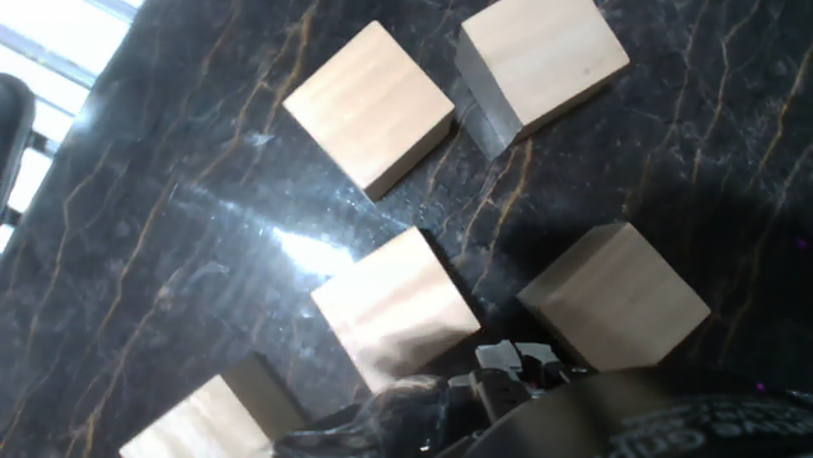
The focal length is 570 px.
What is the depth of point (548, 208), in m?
0.33
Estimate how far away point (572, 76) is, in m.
0.28
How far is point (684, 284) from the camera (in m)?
0.28
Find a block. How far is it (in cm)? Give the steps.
Location: (371, 107)
Edges: (327, 153), (419, 69)
Size in pixels = √((419 - 327)² + (153 - 69)²) = 125 px
Actual size ≈ 6.0 cm
Depth = focal length × actual size / size in pixels = 570 × 6.0 / 125 = 27.4 cm
